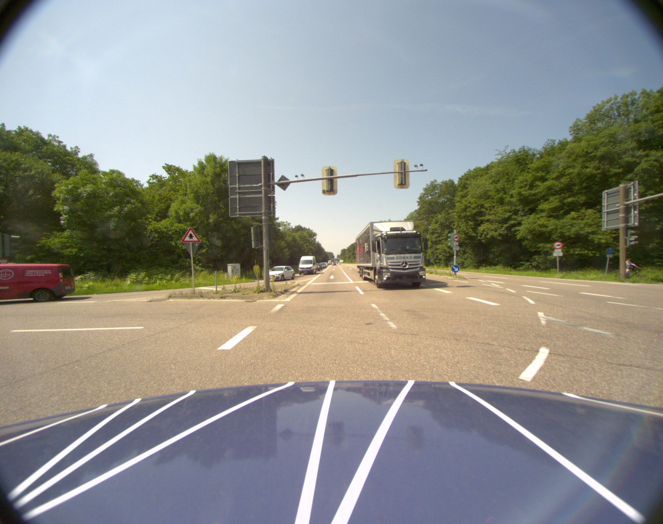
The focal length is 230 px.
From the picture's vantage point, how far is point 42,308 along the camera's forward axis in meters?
9.76

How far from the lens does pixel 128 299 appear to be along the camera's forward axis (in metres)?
11.8

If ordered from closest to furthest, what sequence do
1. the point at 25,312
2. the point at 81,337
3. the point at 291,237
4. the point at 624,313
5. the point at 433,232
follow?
the point at 81,337
the point at 624,313
the point at 25,312
the point at 433,232
the point at 291,237

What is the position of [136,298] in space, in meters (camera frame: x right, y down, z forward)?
(-10.47, 1.80, 12.46)

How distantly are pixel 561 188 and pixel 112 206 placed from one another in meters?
41.9

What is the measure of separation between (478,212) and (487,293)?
32.5 metres

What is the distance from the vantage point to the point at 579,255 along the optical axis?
75.9 feet

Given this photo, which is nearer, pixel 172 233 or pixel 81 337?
pixel 81 337

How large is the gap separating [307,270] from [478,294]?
23.4 metres

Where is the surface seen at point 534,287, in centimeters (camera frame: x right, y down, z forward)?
(1107, 125, 1277)

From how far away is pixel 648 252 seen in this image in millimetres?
22129

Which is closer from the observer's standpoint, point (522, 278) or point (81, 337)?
point (81, 337)

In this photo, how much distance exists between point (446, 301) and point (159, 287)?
18318 millimetres

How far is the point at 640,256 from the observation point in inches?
850

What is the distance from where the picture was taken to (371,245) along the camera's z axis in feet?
47.2

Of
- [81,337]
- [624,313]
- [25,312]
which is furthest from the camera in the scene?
[25,312]

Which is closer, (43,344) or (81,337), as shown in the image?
(43,344)

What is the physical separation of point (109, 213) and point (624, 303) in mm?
28793

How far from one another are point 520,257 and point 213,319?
37.9m

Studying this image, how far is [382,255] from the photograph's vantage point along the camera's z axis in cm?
1241

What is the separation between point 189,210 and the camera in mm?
24955

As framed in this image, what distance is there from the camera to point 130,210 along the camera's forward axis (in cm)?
1826

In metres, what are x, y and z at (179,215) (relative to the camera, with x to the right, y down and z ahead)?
(-17.47, -5.55, 26.46)
